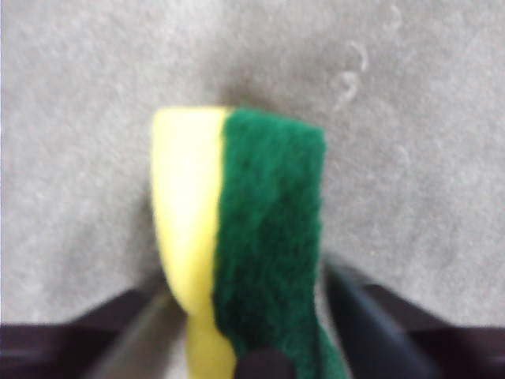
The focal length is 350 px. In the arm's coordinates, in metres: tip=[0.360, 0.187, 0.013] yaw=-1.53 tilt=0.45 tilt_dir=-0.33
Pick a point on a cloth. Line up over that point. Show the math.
Cloth: at (236, 236)
Where the gripper would land: (258, 257)
Gap right in the picture ≈ -0.013 m
Gap up in the picture ≈ 0.012 m
Picture right, in the arm's axes = (cos(yaw), sin(yaw)) = (cos(-1.53), sin(-1.53)) = (0.041, -0.999)
Picture up, in the arm's axes = (-sin(yaw), cos(yaw)) = (0.999, 0.041)
Move = gap right * picture right + gap up * picture up = -0.013 * (0.041, -0.999) + 0.012 * (0.999, 0.041) = (0.011, 0.013) m
Goal = tip + move = (0.360, 0.187) + (0.011, 0.013) = (0.371, 0.200) m
Distance to move = sqrt(0.011^2 + 0.013^2) = 0.017 m
Lined up to begin with (within 0.02 m)? 0.017 < 0.02, so yes
